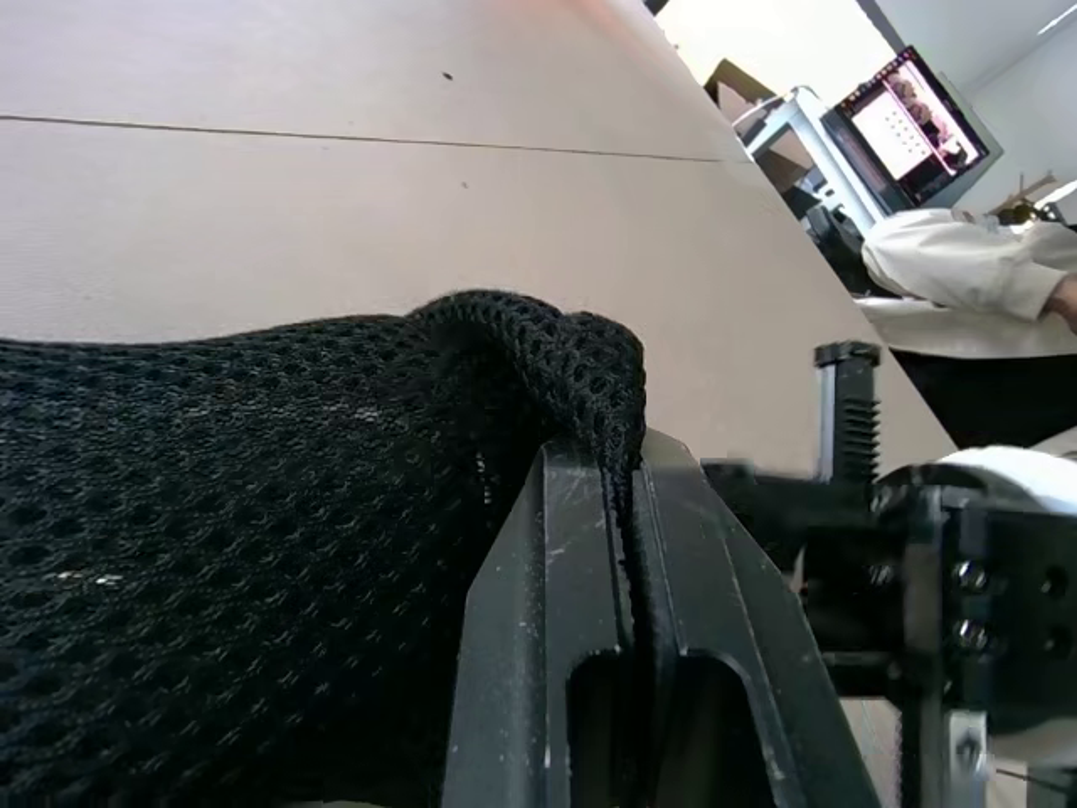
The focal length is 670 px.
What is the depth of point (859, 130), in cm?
134.8
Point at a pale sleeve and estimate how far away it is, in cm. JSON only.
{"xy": [951, 261], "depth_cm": 89.9}
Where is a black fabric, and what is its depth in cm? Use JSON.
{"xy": [253, 520], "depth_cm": 8.2}
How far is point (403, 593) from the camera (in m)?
0.09
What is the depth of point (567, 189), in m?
0.32
